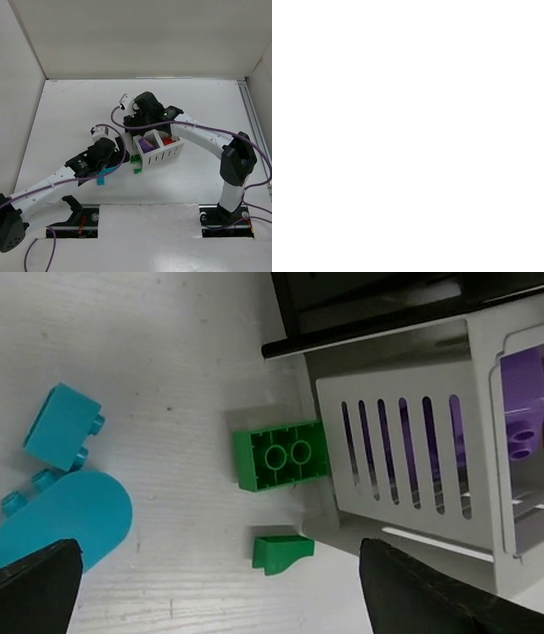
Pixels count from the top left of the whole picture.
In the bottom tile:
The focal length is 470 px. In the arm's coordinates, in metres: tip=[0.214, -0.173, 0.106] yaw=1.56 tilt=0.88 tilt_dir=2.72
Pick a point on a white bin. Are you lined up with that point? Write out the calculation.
White bin: pixel (486, 480)
Spot straight below the gripper: (137, 512)
Offset right in the picture ≈ 0.091 m
Offset up in the picture ≈ 0.021 m
Picture right, in the arm's axes = (cos(yaw), sin(yaw)) = (cos(1.56), sin(1.56)) = (0.011, 1.000)
Picture up, in the arm's axes = (-sin(yaw), cos(yaw)) = (-1.000, 0.011)
Move = offset right × picture right + offset up × picture up = 0.091 × (0.011, 1.000) + 0.021 × (-1.000, 0.011) = (-0.020, 0.091) m
Goal = tip + move = (0.214, -0.173) + (-0.020, 0.091) = (0.194, -0.082) m
Distance to move = √((-0.020)² + 0.091²) = 0.093 m
Lined up (within 0.02 m)? 0.093 ≥ 0.02, so no
